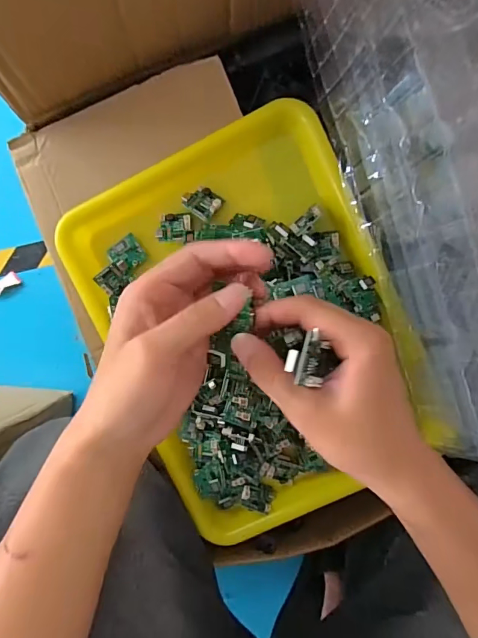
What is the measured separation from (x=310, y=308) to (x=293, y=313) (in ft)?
0.034

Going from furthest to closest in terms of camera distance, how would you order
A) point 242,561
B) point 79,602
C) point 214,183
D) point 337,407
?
point 242,561 → point 214,183 → point 79,602 → point 337,407

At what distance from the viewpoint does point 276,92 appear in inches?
16.95

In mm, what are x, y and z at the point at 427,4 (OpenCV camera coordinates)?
(139, -232, 312)

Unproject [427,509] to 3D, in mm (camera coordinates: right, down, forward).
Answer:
(108, 109, 242)

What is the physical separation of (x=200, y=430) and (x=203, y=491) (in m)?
0.057

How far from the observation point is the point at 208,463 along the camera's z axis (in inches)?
15.29

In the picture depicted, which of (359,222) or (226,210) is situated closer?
(359,222)

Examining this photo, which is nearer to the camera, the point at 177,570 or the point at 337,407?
the point at 337,407

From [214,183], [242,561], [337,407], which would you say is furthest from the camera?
[242,561]

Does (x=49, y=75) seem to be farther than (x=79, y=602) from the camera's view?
Yes

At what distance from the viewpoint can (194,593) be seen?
37.0 cm

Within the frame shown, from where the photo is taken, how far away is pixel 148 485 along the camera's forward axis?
0.348m

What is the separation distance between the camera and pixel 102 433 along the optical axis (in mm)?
234

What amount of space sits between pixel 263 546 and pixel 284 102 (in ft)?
1.358

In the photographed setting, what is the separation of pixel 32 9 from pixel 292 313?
0.286 metres

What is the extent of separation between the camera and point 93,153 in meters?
0.441

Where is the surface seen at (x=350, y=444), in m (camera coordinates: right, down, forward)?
(0.063, 0.071, 0.241)

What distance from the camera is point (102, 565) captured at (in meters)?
0.279

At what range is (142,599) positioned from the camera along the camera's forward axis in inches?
13.23

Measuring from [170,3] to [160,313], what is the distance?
0.881 ft

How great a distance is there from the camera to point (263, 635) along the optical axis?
69.7 cm

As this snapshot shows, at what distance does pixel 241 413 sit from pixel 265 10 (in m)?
0.350
